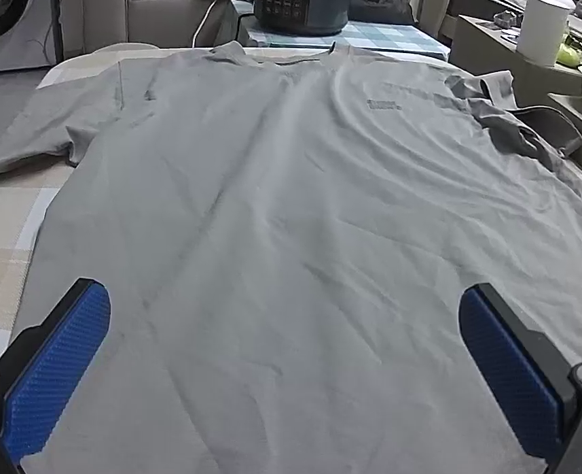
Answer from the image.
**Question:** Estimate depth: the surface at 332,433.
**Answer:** That's 23.5 centimetres.

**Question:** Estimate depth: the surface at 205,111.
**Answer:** That's 50.1 centimetres.

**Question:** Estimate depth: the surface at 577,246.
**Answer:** That's 38.3 centimetres.

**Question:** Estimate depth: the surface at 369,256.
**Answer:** That's 35.1 centimetres.

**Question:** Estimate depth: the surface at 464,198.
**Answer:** That's 42.7 centimetres.

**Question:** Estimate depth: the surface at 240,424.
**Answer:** That's 23.5 centimetres.

